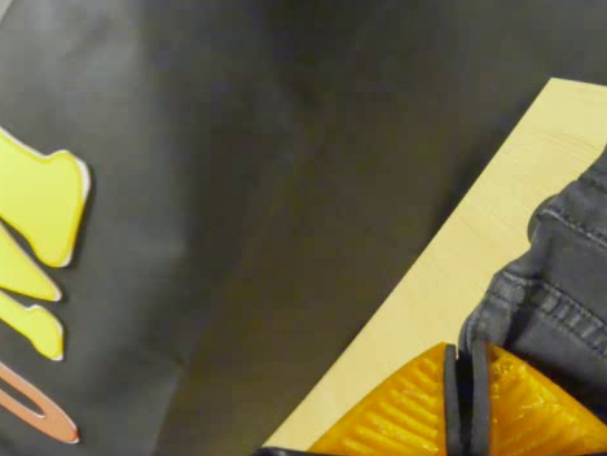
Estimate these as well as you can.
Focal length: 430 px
Can you tell how much farther the camera is from point (387, 207) than from point (162, 16)? Measure in millimeters. Answer in a sentence. Subtracting the depth of point (162, 16) from that of point (387, 207) gives 126 mm.
Can you tell how much farther the camera is from point (175, 262) than from point (132, 143)? Measure in millimeters. Answer in a sentence. Subtracting the depth of point (132, 143) from that of point (175, 262) gives 58 mm.
Camera distance of point (236, 240)? Measure in millimeters. Answer in a sentence. The camera is separated from point (236, 240) by 405 mm.
please estimate depth for point (339, 232)
Measure in millimeters. Answer in a sentence. The estimated depth of point (339, 232) from the camera is 427 mm.
Determine the distance from point (132, 143) to point (236, 240). Measure in millimeters. Answer in a sentence. The distance from point (132, 143) to point (236, 240) is 142 mm.
distance camera point (155, 312)
Measure in millimeters. Answer in a sentence. The camera sees point (155, 312) at a depth of 439 mm.
I need the actual distance from point (155, 312) to point (339, 232), not the on-screen one. Measure in millimeters. Answer in a sentence. Measured in 3D, the distance from point (155, 312) to point (339, 232) is 233 mm.
